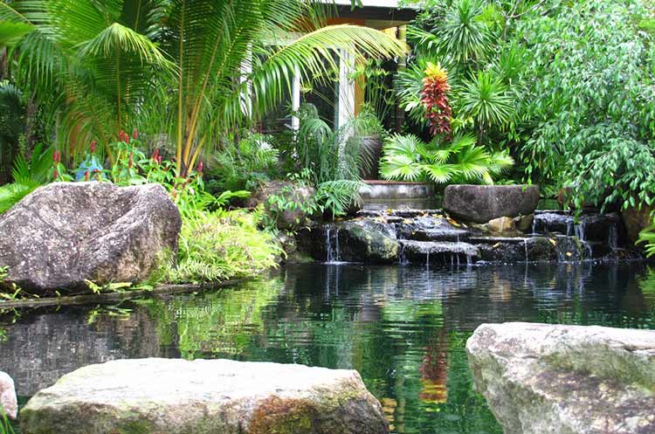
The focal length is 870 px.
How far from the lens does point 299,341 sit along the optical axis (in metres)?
6.41

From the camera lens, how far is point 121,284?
8828mm

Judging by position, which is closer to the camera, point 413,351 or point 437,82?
point 413,351

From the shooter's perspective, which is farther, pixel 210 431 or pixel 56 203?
pixel 56 203

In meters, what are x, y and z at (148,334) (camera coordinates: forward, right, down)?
(6.57, -1.36, 0.89)

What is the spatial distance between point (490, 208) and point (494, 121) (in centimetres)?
336

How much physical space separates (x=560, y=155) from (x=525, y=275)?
16.0ft

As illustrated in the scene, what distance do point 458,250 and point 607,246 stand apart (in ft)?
9.07

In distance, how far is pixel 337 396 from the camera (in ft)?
12.3

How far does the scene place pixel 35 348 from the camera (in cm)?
604

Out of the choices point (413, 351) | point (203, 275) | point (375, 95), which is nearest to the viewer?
point (413, 351)

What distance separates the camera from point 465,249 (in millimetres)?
12961

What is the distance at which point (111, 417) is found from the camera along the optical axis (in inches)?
134

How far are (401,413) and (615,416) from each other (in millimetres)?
1868

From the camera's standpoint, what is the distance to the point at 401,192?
17031 mm

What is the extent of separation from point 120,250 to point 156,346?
289cm

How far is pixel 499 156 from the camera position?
663 inches

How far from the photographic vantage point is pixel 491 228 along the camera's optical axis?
1412 cm

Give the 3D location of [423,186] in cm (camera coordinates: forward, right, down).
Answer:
(1731, 190, -61)

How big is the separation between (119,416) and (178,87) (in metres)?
8.68

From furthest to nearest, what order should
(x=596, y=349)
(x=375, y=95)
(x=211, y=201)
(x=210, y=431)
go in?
(x=375, y=95)
(x=211, y=201)
(x=210, y=431)
(x=596, y=349)

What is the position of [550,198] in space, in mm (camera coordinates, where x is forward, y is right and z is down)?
(18062, 4629, -380)

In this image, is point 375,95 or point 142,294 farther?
point 375,95
